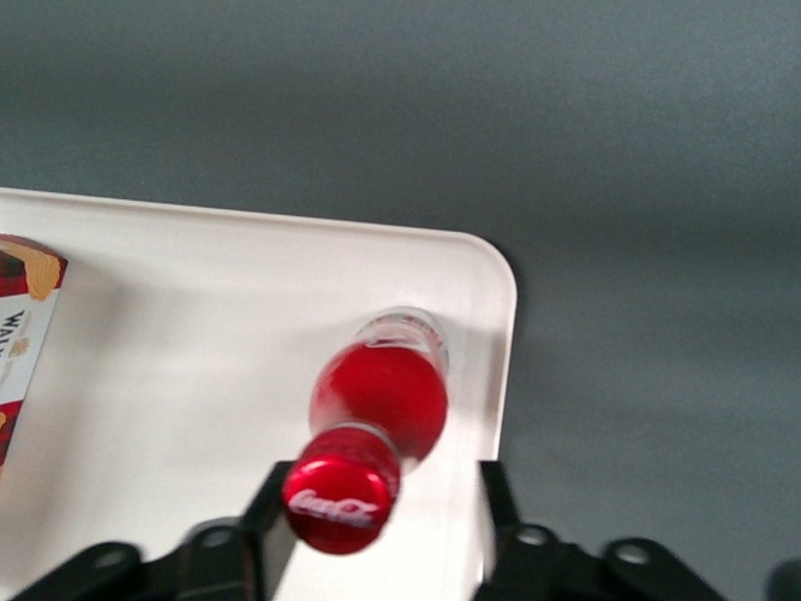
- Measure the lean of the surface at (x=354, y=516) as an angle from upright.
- 83°
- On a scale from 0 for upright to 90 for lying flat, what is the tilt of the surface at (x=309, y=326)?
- 89°
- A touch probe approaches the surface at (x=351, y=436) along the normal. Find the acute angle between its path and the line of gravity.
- 88°
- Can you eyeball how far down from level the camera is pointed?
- 84°
